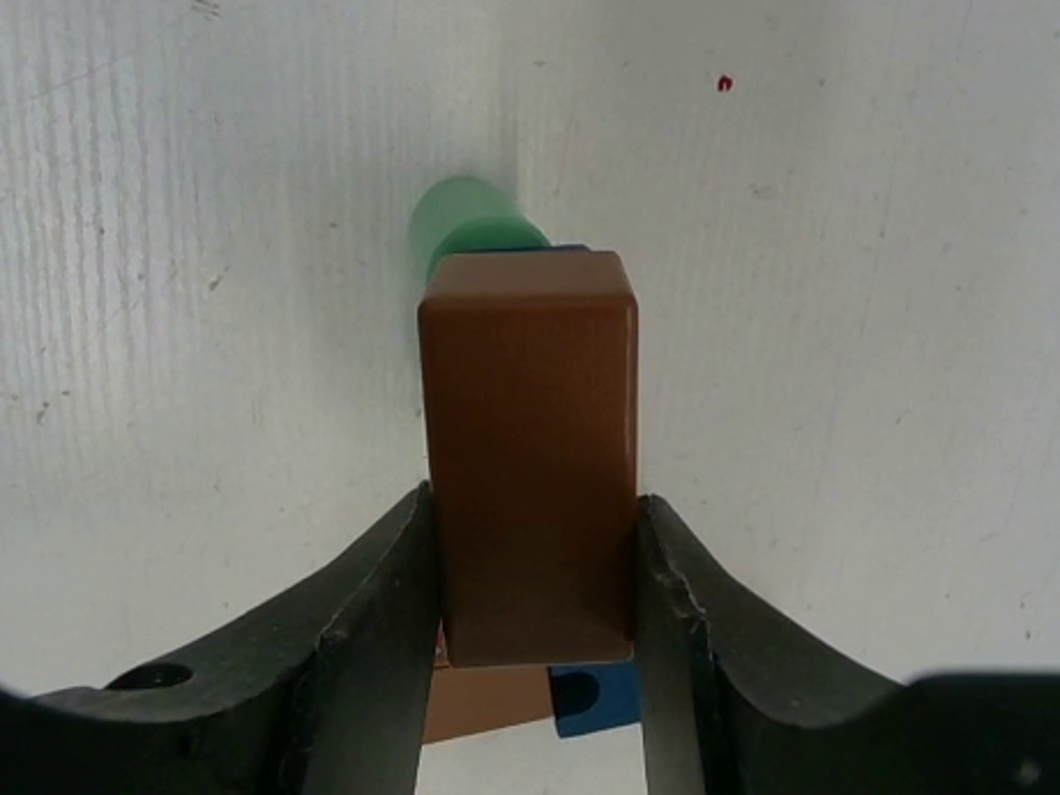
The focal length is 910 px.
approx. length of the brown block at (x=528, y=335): 6.2 centimeters
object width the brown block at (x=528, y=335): 2.9 centimeters
